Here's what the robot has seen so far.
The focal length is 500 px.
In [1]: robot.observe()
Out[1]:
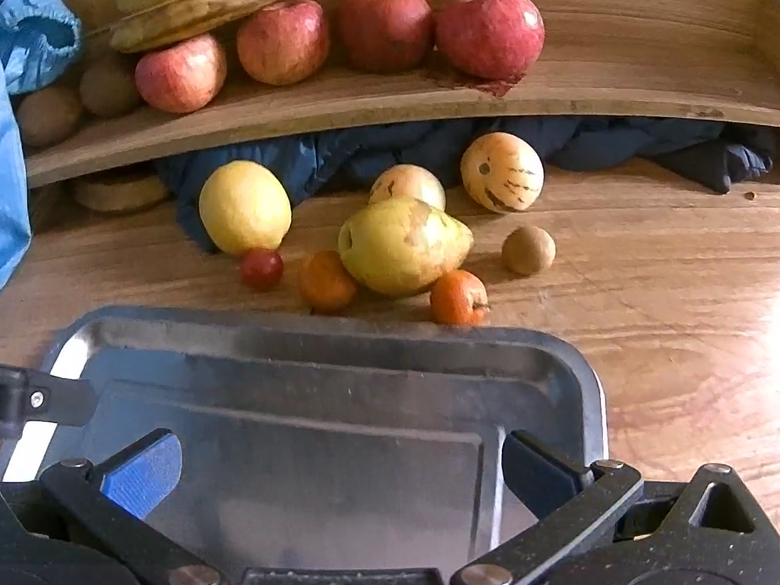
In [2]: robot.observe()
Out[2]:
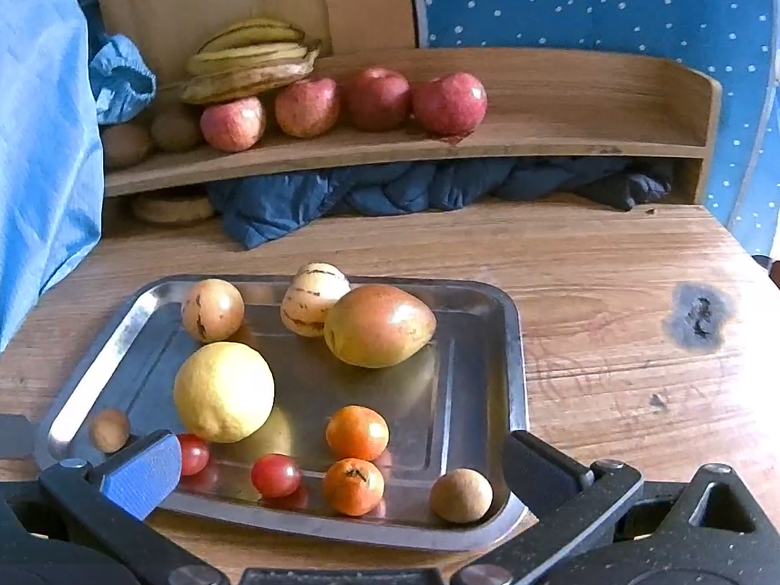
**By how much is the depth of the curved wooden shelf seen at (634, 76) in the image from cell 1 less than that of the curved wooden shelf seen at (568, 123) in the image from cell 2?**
17.0 cm

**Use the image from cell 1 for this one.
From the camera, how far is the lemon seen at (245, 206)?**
27.2 cm

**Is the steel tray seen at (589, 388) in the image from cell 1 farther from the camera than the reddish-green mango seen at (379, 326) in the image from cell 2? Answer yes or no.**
no

